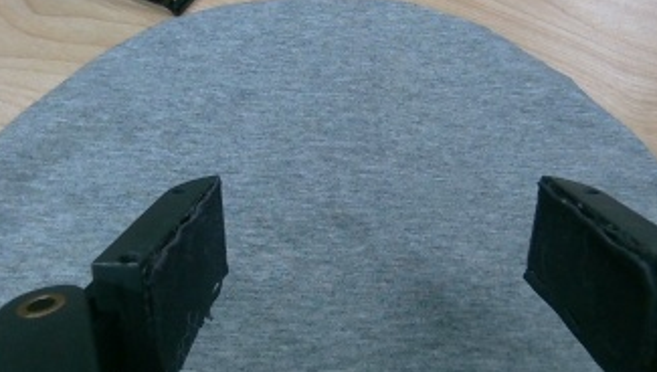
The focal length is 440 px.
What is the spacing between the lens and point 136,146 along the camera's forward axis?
143mm

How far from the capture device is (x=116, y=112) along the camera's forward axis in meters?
0.147

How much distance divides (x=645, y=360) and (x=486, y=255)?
0.230 feet

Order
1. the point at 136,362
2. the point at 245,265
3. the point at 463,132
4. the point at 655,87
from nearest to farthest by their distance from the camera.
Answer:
the point at 136,362 → the point at 245,265 → the point at 463,132 → the point at 655,87

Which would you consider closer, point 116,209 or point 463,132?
point 116,209

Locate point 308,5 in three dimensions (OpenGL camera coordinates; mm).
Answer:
(-8, 74, -178)

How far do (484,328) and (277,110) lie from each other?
97 mm

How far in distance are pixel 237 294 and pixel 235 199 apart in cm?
3.0

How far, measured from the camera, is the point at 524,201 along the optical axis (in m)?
0.144

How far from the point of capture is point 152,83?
154 mm

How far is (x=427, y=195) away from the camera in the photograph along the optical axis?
0.470 feet

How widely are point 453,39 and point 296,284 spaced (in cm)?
11.6

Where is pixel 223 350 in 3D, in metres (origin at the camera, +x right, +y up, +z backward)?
(-0.028, -0.044, -0.119)

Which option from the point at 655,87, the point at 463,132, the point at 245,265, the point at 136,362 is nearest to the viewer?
the point at 136,362

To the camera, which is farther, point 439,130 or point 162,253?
point 439,130

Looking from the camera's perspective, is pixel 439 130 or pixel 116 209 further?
pixel 439 130

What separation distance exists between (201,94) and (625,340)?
139mm

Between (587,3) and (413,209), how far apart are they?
149 millimetres

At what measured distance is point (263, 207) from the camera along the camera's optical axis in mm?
139

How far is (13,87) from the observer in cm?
15.6

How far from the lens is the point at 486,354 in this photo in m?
0.122

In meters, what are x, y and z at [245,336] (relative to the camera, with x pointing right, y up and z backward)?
(-0.022, -0.041, -0.121)

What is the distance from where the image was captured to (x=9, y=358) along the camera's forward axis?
2.08 inches
